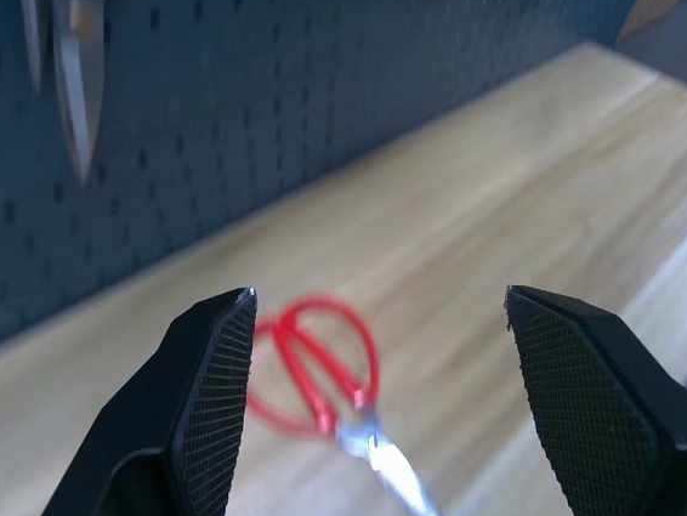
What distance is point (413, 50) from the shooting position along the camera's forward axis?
0.367 m

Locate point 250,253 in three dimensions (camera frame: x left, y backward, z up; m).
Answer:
(0.069, -0.356, 0.004)

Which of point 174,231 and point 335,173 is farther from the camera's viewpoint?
point 335,173

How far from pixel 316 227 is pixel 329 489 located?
0.188 m

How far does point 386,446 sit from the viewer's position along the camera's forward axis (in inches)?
10.74

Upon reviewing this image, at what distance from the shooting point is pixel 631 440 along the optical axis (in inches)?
2.48

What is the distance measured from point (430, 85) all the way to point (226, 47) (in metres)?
0.209

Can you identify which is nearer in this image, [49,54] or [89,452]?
[89,452]

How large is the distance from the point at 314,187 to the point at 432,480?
237mm

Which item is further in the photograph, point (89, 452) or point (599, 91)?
point (599, 91)

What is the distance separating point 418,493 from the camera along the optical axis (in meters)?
0.257

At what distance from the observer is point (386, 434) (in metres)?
0.277

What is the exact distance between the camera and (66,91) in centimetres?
20.1

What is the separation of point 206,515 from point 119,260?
285 millimetres

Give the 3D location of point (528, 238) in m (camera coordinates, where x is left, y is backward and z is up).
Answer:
(-0.144, -0.372, 0.015)

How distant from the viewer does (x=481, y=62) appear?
1.461 ft

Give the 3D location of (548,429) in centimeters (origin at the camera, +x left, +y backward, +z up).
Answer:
(-3.8, -8.7, -3.1)

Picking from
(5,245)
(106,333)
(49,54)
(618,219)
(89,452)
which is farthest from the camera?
(618,219)

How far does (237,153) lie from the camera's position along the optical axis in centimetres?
32.3

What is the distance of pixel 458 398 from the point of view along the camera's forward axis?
0.291 m

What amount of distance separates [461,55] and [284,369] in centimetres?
30.7

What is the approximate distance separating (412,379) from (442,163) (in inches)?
8.11

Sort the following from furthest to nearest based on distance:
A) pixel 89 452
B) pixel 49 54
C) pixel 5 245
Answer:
pixel 5 245 → pixel 49 54 → pixel 89 452
